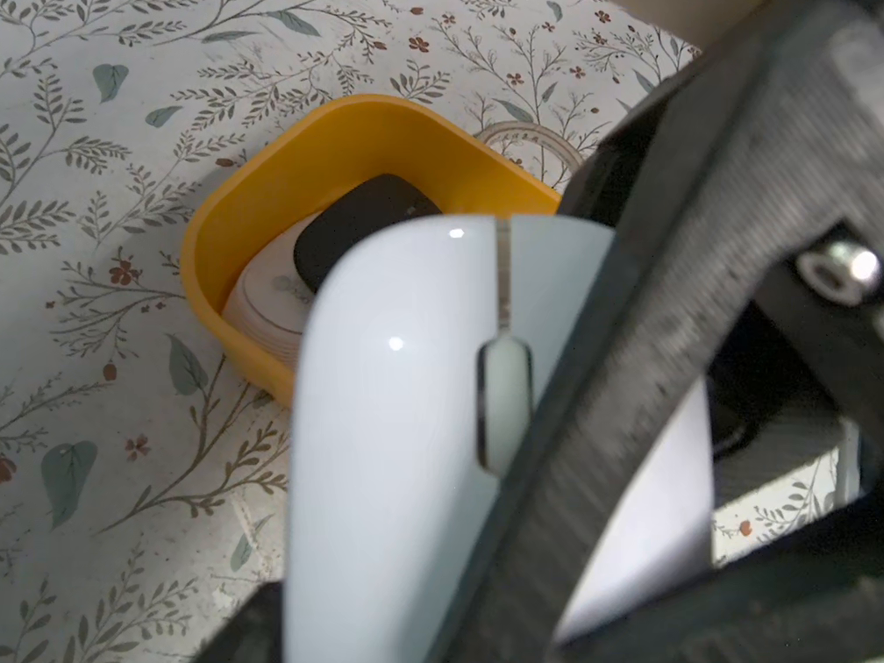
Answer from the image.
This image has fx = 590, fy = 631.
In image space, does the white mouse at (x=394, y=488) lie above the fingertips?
Yes

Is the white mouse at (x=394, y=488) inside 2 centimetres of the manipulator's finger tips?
No

